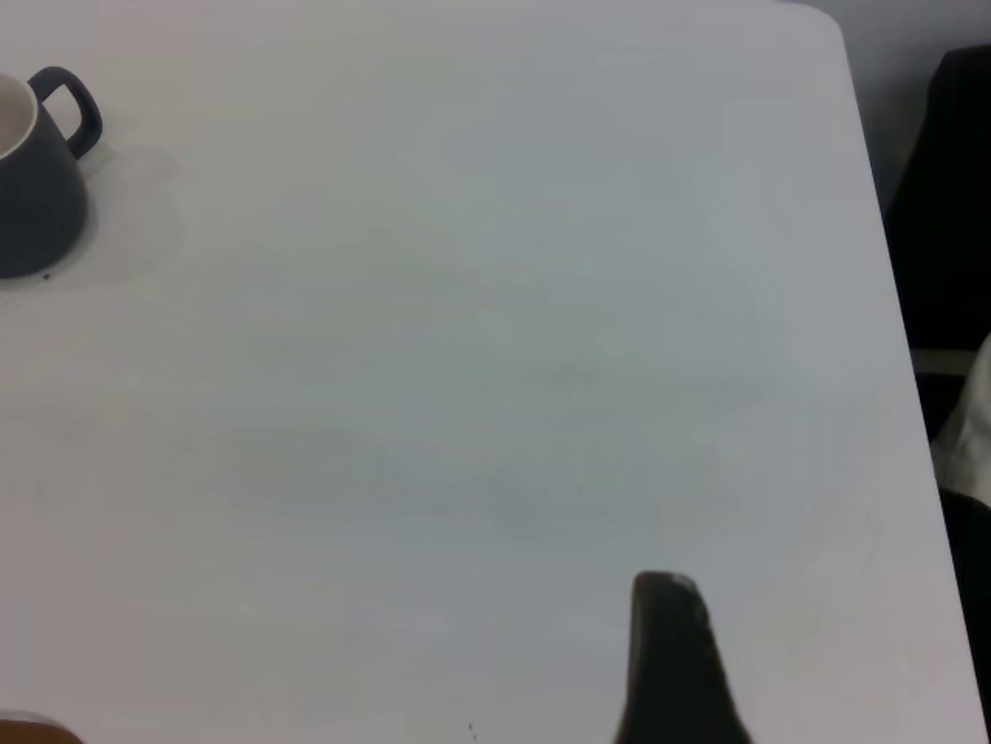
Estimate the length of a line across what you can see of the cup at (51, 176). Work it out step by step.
True size ≈ 11.0 cm
Edge pixels: (51, 67), (51, 264)
Apparent size = 264 - 67 = 197 px
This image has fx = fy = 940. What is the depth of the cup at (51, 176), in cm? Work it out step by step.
Distance = focal length · true size / apparent size = 940 · 11.0 / 197 = 52.5 cm
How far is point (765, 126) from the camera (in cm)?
64.9
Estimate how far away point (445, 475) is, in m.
0.503
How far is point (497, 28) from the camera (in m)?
0.681
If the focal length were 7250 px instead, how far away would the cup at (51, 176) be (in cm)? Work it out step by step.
Distance = focal length · true size / apparent size = 7250 · 11.0 / 197 = 404.8 cm
